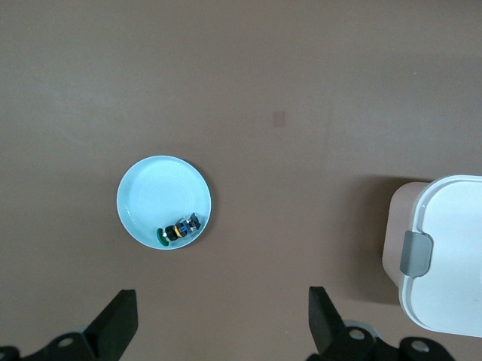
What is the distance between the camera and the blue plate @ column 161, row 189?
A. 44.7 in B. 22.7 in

B

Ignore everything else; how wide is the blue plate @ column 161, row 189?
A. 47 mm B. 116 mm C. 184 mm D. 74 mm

C

